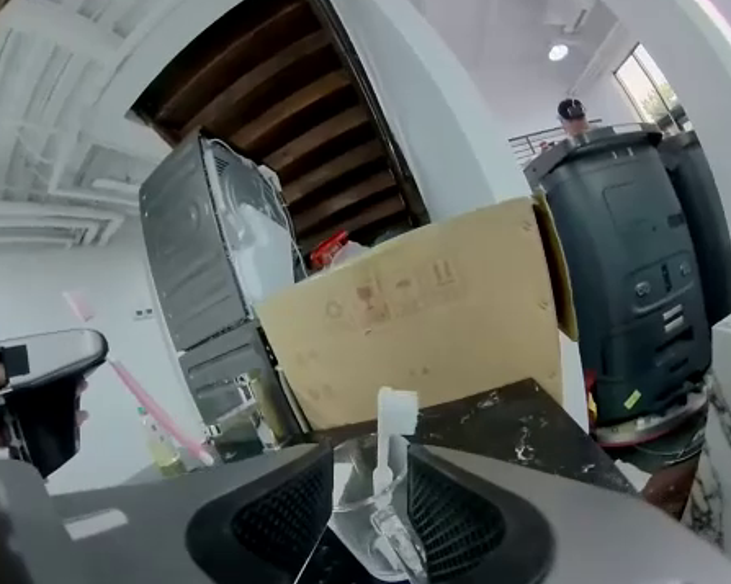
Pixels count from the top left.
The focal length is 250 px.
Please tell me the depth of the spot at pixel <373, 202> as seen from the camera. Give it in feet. 7.2
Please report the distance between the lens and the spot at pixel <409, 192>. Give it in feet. 7.0
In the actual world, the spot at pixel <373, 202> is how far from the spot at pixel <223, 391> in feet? 6.3
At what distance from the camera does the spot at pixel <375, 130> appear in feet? 5.4
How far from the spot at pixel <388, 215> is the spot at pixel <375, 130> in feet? 2.4
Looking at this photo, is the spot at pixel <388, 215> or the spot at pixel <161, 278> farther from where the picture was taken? spot at pixel <388, 215>
